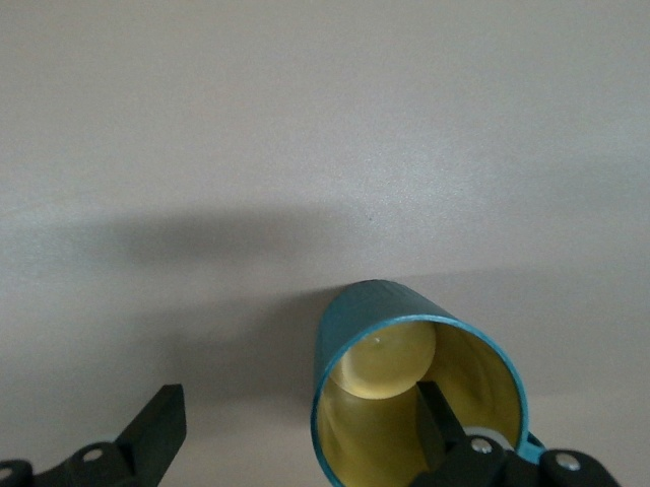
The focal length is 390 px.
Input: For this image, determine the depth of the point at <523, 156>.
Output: Somewhere near 9.2 inches.
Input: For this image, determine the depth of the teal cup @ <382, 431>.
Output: Somewhere near 8.1 inches.
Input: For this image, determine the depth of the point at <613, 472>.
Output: Somewhere near 10.0 inches.
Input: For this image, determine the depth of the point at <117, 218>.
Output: Somewhere near 8.9 inches.
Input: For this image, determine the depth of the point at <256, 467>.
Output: Somewhere near 9.5 inches.
